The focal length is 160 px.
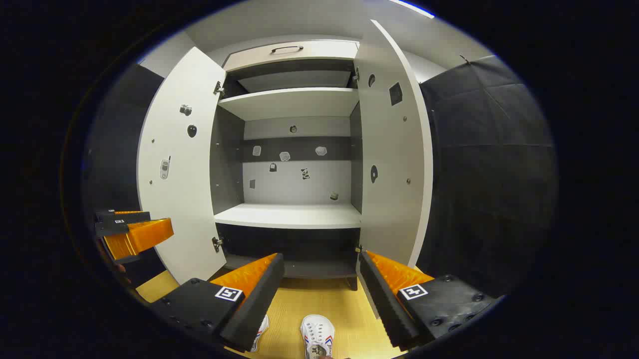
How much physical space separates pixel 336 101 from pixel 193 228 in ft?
2.129

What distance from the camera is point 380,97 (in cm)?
26.0

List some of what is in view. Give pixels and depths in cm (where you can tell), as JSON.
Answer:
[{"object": "shoe cabinet", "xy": [292, 214], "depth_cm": 51.0}, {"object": "floor", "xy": [329, 304]}]

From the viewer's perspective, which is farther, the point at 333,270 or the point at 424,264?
the point at 424,264

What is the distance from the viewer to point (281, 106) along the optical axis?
533 mm

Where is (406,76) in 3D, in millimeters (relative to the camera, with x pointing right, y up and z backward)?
(124, 175, -151)

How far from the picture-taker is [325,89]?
418 millimetres

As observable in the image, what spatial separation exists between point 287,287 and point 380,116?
0.678m

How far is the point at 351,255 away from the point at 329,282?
158 millimetres

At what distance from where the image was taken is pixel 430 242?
0.802 m

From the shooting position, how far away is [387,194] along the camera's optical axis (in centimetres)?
26.7

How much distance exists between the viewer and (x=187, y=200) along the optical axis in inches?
12.01

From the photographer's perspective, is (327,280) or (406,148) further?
(327,280)

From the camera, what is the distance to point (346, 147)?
0.667m

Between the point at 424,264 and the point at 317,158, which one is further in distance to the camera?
the point at 424,264

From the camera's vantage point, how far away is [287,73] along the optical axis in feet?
1.606

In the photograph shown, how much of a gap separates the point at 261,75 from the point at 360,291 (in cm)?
103.7

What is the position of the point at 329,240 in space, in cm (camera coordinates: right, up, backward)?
(4.4, -29.5, -68.6)
